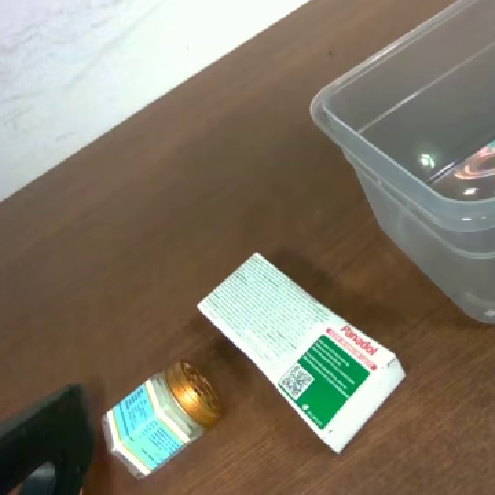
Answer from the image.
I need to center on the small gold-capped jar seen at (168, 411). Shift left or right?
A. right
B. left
B. left
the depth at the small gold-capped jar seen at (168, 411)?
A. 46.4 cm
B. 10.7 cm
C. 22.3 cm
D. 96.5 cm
C. 22.3 cm
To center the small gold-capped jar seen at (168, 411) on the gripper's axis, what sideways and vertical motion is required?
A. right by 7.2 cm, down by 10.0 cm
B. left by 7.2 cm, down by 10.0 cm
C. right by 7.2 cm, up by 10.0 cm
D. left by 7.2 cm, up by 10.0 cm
B. left by 7.2 cm, down by 10.0 cm
